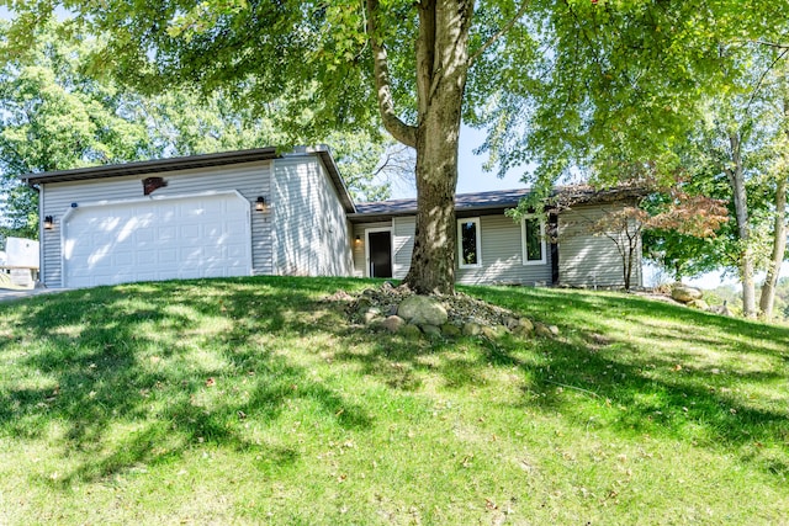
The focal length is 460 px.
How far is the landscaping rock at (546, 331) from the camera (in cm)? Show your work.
Endpoints: (533, 327), (558, 332)
Real size ≈ 29.5 cm
Apparent size = √((558 − 533)² + (332 − 327)²) = 25 px
Distance = focal length × real size / apparent size = 460 × 29.5 / 25 = 542.8 cm
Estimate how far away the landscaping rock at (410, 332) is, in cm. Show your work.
Endpoints: (398, 330), (421, 337)
Real size ≈ 24.7 cm
Apparent size = √((421 − 398)² + (337 − 330)²) = 24 px
Distance = focal length × real size / apparent size = 460 × 24.7 / 24 = 473.4 cm
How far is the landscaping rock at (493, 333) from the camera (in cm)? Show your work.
Endpoints: (483, 333), (506, 331)
Real size ≈ 25.6 cm
Apparent size = √((506 − 483)² + (333 − 331)²) = 23 px
Distance = focal length × real size / apparent size = 460 × 25.6 / 23 = 512.0 cm
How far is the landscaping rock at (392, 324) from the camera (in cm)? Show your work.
Endpoints: (387, 330), (400, 317)
Real size ≈ 20.1 cm
Apparent size = √((400 − 387)² + (330 − 317)²) = 18 px
Distance = focal length × real size / apparent size = 460 × 20.1 / 18 = 513.7 cm
